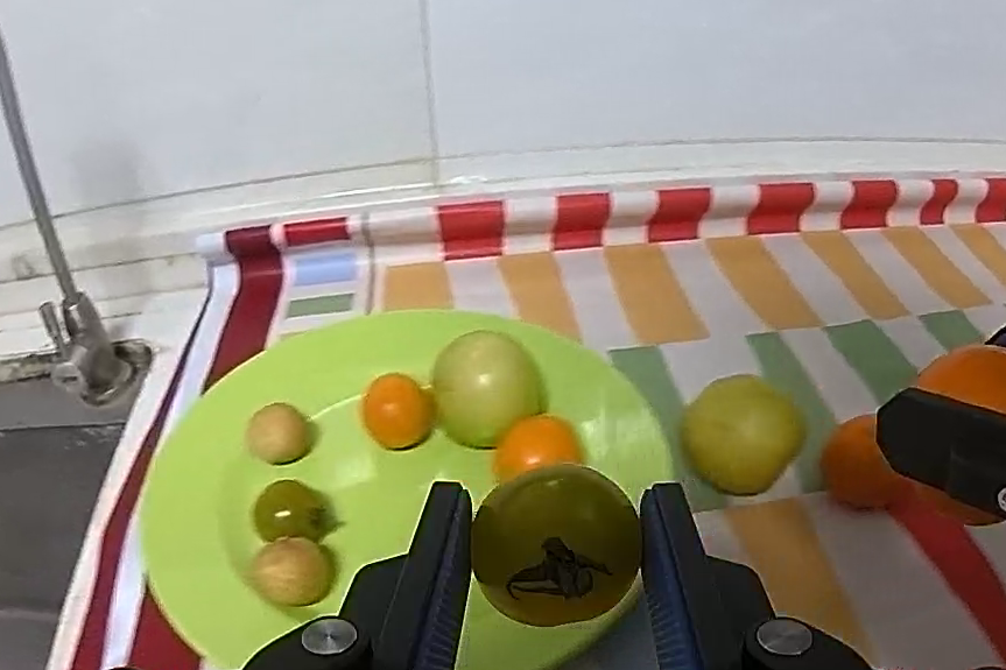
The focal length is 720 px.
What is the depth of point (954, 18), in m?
0.433
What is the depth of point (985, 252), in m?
0.469
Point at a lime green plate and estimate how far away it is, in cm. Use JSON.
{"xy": [203, 478], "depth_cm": 27.7}
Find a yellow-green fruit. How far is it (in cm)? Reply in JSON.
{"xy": [553, 536], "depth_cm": 11.1}
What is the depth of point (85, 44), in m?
0.348
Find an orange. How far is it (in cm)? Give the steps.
Position in the image: (398, 410)
Edge pixels: (370, 385), (424, 438)
Span in the image = sqrt((424 - 370)^2 + (438 - 385)^2) = 76 px
Physical span ≈ 3.3 cm
Depth = focal length * physical span / span in the image = 720 * 3.3 / 76 = 31.3 cm
